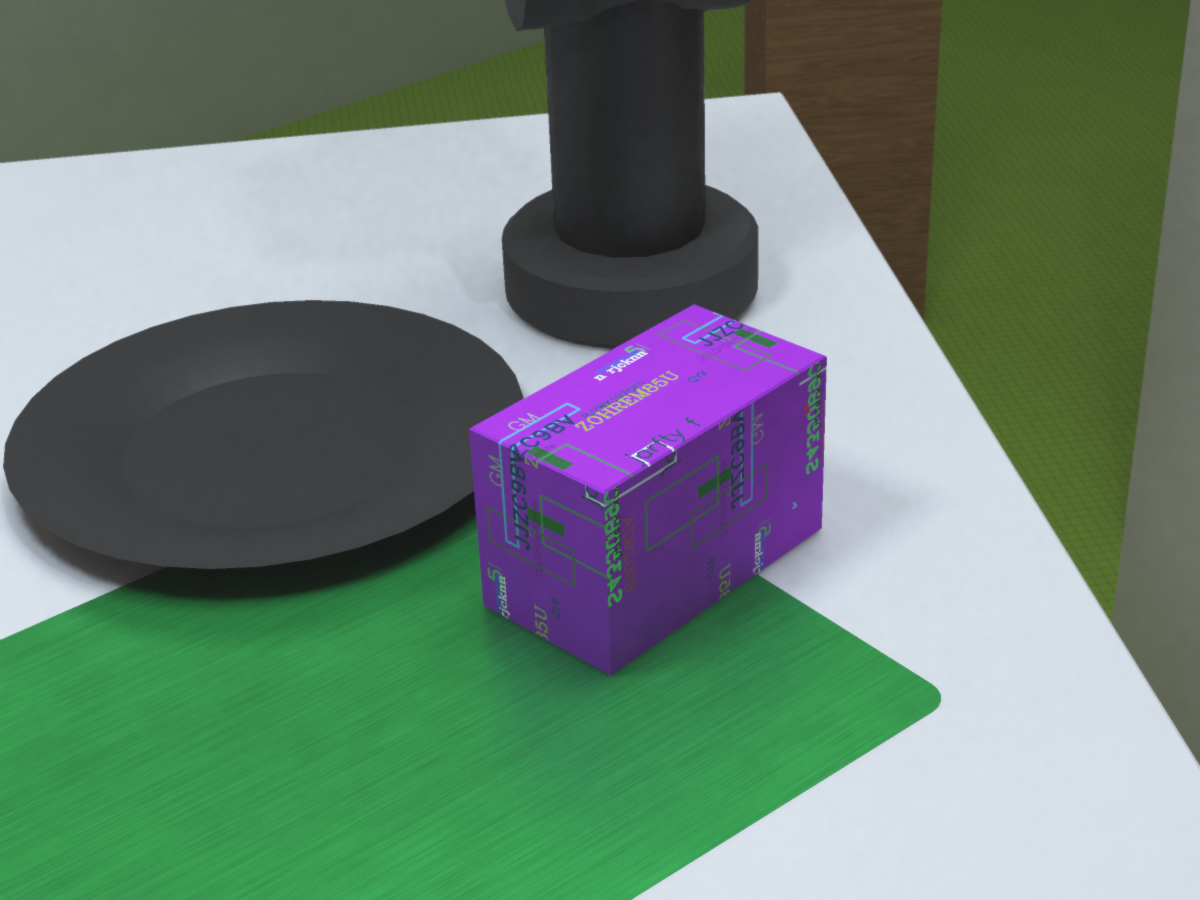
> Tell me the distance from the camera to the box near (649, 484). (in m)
0.666
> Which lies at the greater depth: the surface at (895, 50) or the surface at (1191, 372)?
surface at (895, 50)
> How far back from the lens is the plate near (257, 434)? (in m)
0.829
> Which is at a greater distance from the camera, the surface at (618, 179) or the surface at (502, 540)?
surface at (618, 179)
